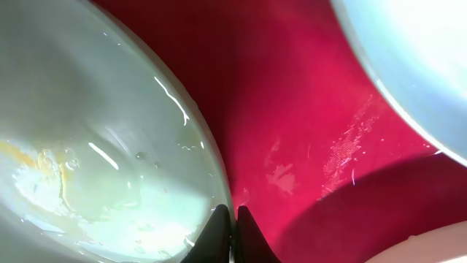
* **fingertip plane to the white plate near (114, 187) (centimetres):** 2.3
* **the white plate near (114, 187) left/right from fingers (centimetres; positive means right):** -5.9
